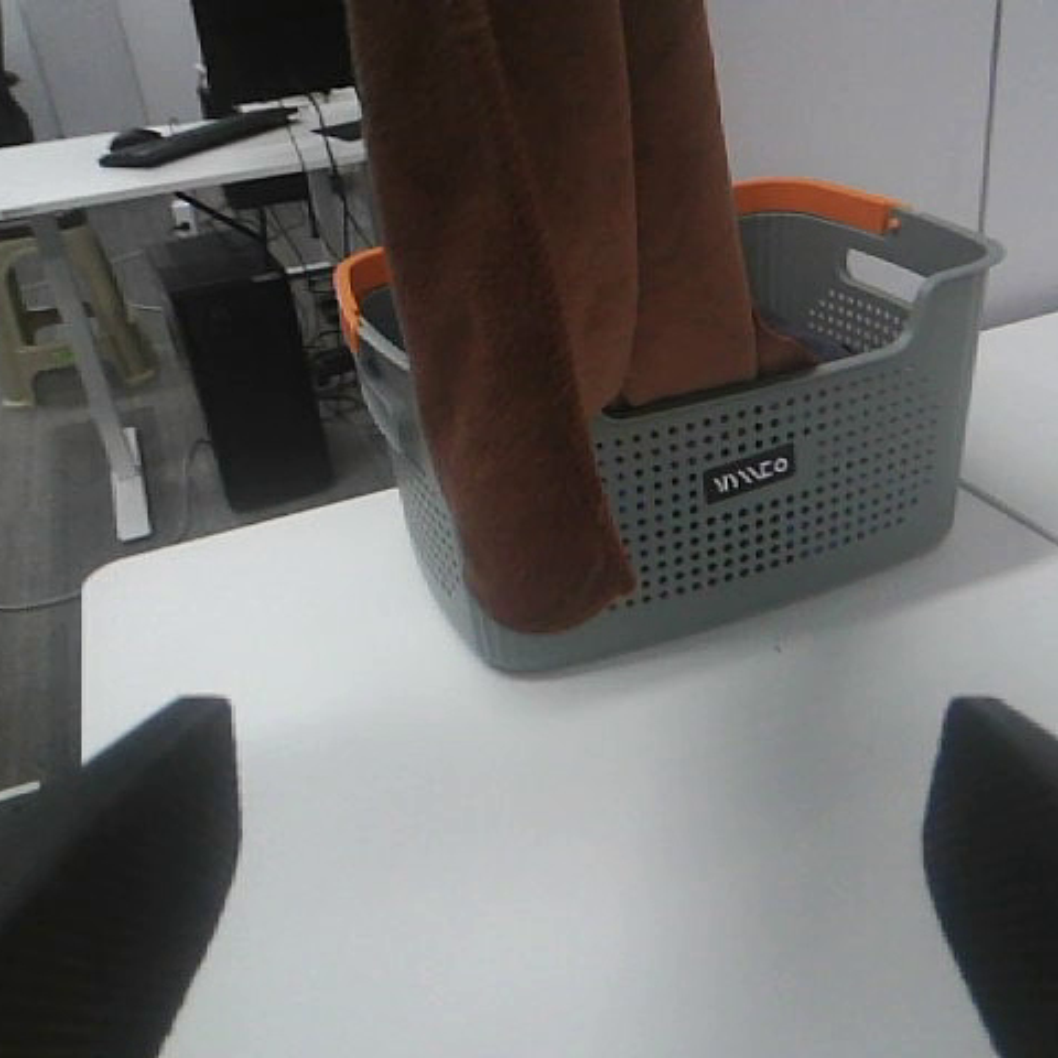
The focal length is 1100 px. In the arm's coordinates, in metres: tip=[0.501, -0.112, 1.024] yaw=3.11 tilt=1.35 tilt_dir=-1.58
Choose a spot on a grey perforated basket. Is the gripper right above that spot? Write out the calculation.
Grey perforated basket: at (761, 508)
Going straight down, the gripper lands: below the image
Gap right in the image ~ 0.071 m
Gap up in the image ~ 0.357 m
Image right, in the arm's axes = (cos(yaw), sin(yaw)) = (cos(3.11), sin(3.11)) = (-1.000, 0.032)
Image up, in the arm's axes = (-sin(yaw), cos(yaw)) = (-0.032, -1.000)
Move = gap right * image right + gap up * image up = 0.071 * (-1.000, 0.032) + 0.357 * (-0.032, -1.000) = (-0.082, -0.355) m
New position = tip + move = (0.501, -0.112) + (-0.082, -0.355) = (0.419, -0.467) m
Length of the move = sqrt((-0.082)**2 + (-0.355)**2) = 0.364 m
Lined up (within 0.02 m)? 0.364 >= 0.02, so no
